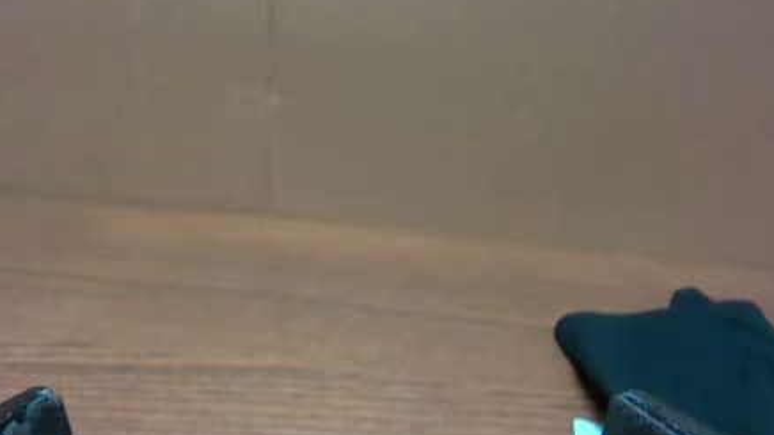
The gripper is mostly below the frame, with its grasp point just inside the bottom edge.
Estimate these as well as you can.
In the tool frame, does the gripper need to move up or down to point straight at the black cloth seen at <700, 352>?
Down.
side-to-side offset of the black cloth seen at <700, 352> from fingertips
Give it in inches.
10.0 in right.
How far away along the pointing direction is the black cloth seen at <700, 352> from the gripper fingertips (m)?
0.251 m.
